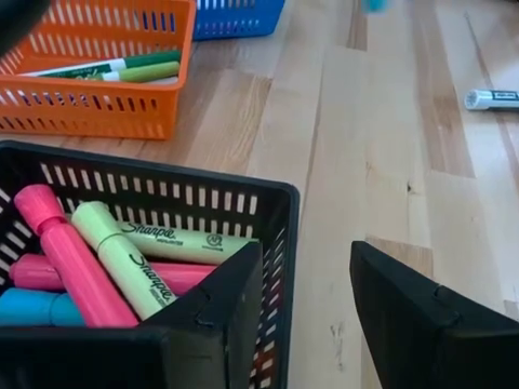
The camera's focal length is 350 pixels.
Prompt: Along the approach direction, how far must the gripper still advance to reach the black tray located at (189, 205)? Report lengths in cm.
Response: 8.1cm in the pointing direction.

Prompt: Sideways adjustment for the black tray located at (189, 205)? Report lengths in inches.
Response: Looks like 2.3in left.

